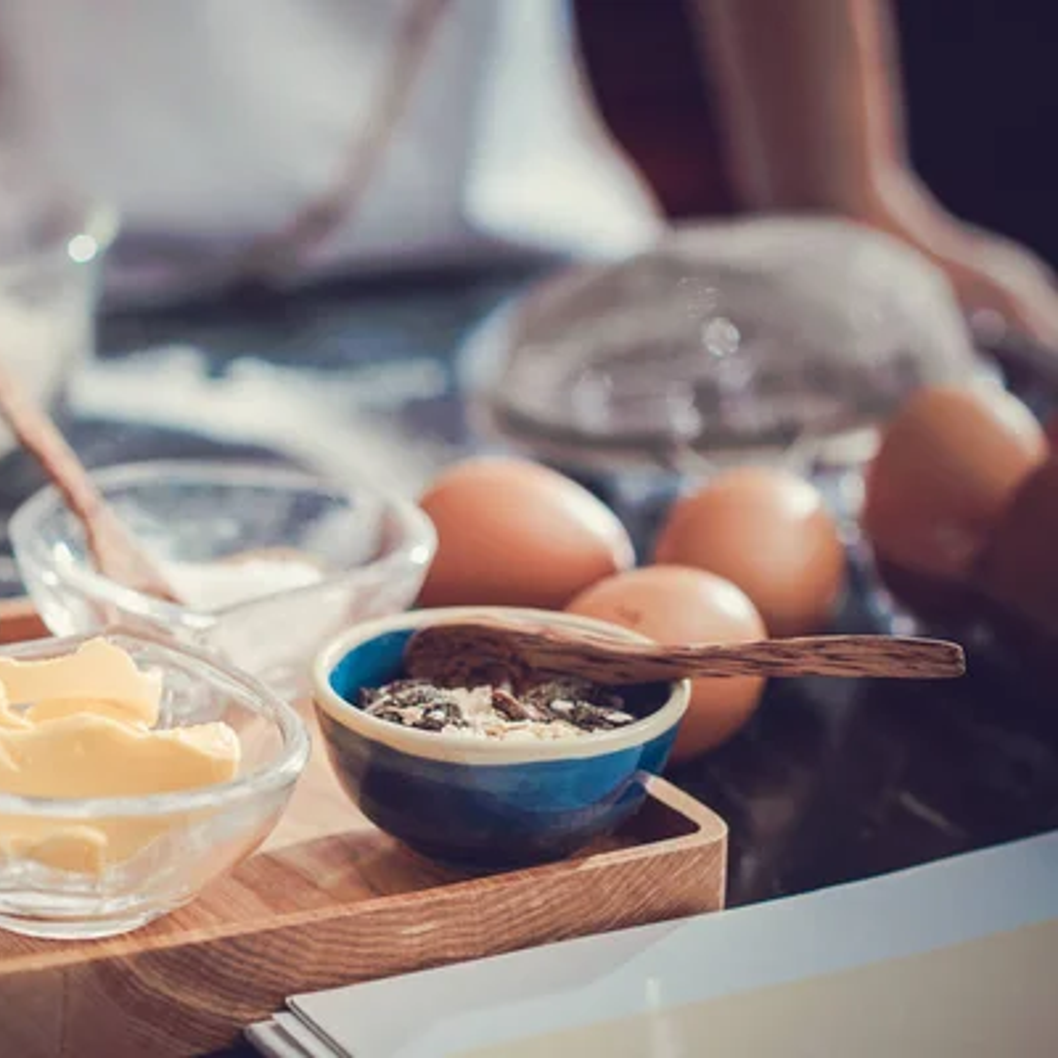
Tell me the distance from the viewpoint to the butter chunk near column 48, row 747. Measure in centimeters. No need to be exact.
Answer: roughly 65 centimeters
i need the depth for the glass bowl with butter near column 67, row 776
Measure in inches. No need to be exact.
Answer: roughly 26 inches
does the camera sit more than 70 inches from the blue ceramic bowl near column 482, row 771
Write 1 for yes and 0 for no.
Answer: 0
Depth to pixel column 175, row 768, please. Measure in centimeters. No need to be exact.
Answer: roughly 65 centimeters
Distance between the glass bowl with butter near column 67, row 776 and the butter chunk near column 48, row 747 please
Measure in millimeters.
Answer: roughly 8 millimeters
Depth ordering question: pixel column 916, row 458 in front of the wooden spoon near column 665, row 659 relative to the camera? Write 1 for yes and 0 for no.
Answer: 0
